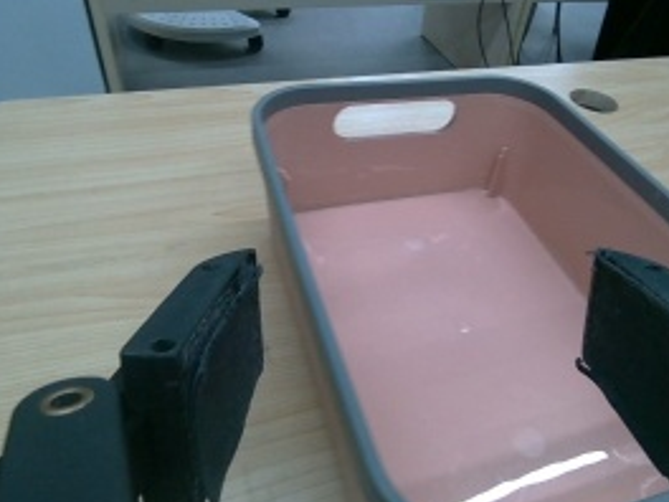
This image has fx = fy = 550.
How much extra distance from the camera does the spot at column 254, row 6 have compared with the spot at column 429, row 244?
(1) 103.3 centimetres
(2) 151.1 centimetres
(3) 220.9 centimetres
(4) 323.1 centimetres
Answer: 1
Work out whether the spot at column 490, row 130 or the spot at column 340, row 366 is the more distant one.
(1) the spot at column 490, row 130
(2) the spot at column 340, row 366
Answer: 1
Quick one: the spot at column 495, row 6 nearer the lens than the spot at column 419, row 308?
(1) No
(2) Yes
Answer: 1
